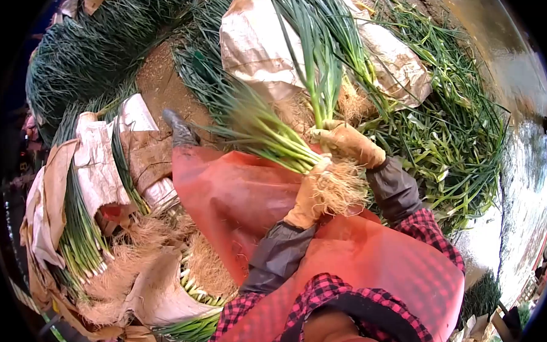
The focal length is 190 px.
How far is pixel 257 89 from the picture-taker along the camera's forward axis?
1.672ft

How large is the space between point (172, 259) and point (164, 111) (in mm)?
629

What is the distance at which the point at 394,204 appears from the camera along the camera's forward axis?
33.8cm

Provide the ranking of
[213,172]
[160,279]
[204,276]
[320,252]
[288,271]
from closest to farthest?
[320,252] < [288,271] < [213,172] < [204,276] < [160,279]

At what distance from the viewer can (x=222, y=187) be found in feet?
1.24

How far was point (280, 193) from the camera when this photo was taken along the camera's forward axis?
413mm

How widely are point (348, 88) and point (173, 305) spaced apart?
964mm

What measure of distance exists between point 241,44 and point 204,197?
0.49 m

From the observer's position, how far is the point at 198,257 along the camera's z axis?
0.53 metres

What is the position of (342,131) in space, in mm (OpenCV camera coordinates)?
(138, -80, 350)

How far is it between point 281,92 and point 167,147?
54.5cm

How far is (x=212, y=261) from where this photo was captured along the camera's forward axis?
0.56 meters

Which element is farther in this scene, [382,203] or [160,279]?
[160,279]

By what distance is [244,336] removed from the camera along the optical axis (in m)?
0.19

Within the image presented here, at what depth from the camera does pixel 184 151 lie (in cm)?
55.6

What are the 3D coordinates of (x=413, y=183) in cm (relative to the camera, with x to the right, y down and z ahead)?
(30.7, 2.5, 32.5)

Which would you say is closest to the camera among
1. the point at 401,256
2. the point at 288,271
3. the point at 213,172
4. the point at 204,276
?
the point at 401,256

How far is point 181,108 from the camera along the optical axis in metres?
0.79

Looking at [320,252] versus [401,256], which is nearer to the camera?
[401,256]

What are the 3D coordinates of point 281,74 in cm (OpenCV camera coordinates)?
(2.1, -28.1, 49.2)

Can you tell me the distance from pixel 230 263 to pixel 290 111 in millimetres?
463

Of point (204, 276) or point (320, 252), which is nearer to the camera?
point (320, 252)

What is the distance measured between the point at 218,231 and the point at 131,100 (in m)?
0.91
